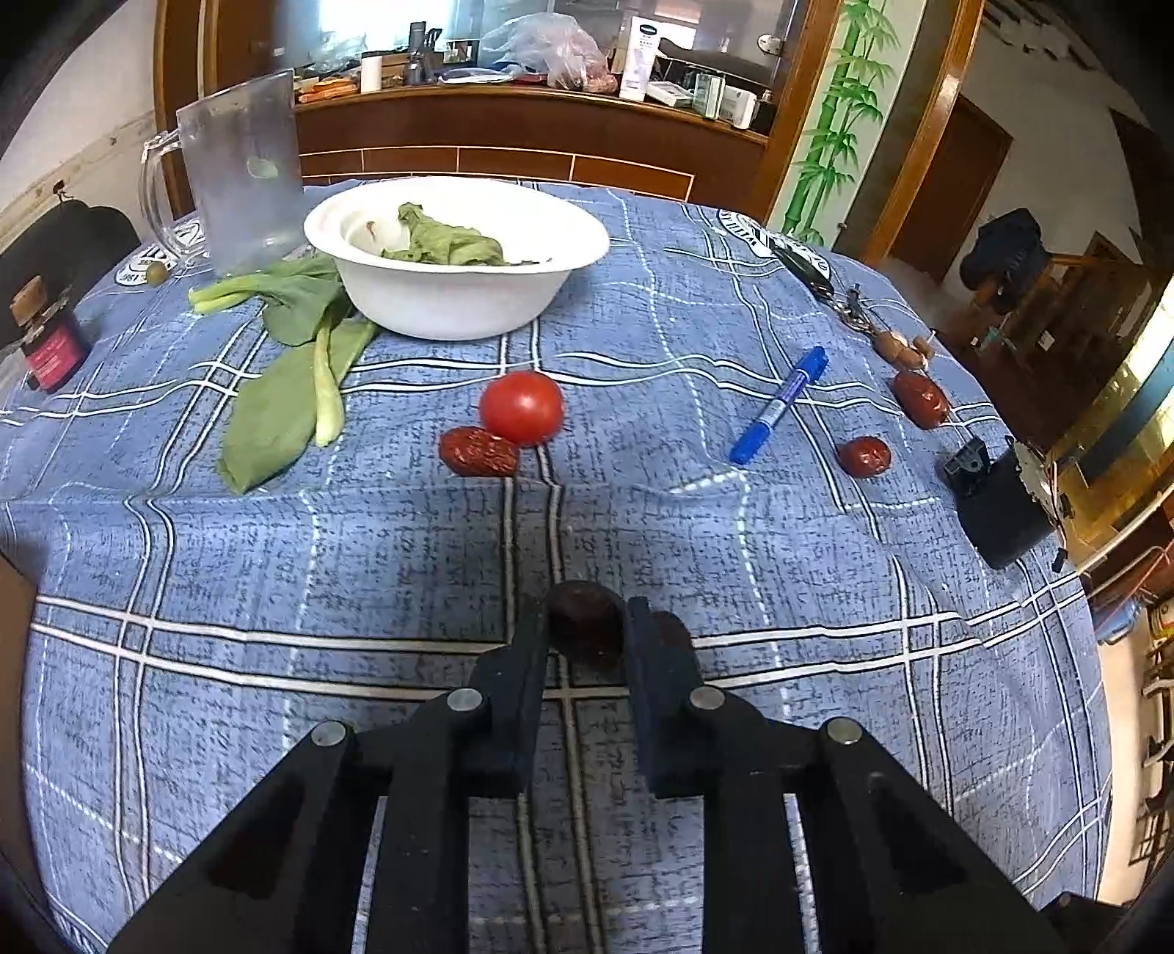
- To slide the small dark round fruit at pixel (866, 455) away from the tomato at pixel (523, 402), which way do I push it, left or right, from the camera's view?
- Right
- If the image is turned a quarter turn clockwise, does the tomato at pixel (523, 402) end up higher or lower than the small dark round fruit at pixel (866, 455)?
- Higher
